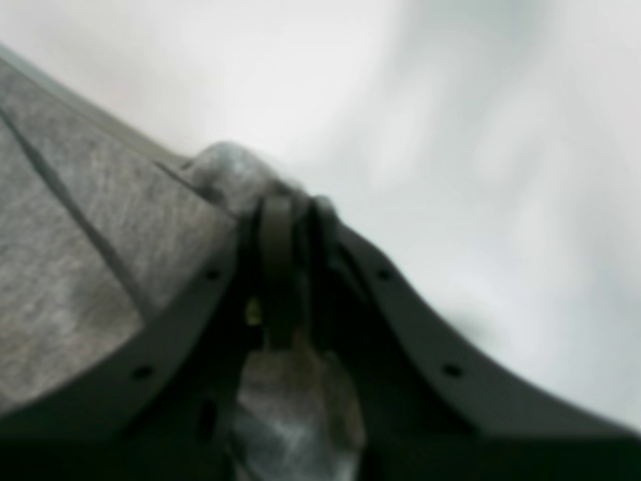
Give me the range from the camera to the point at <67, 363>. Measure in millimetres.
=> 111
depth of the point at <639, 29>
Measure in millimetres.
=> 114
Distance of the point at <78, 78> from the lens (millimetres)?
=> 119
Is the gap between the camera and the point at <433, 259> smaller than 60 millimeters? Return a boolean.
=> false
